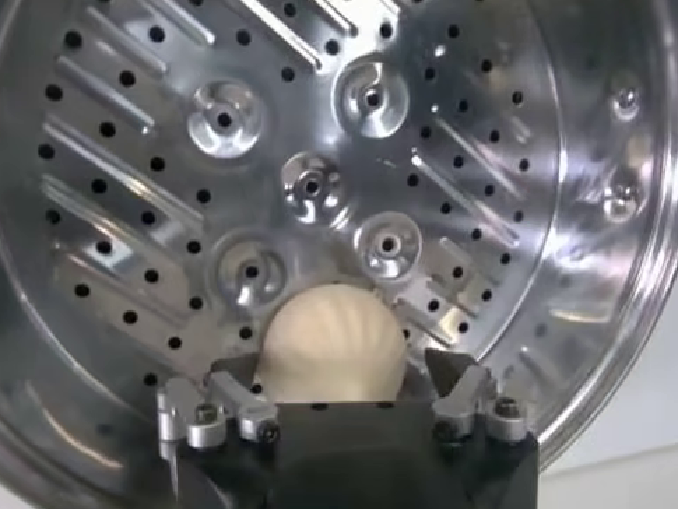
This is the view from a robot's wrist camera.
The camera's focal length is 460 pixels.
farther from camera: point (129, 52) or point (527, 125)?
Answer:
point (527, 125)
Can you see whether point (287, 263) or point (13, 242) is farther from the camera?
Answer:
point (287, 263)
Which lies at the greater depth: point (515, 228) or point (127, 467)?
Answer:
point (515, 228)
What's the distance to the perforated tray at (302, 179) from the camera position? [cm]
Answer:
22.6 centimeters
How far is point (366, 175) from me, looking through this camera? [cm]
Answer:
23.4 centimeters
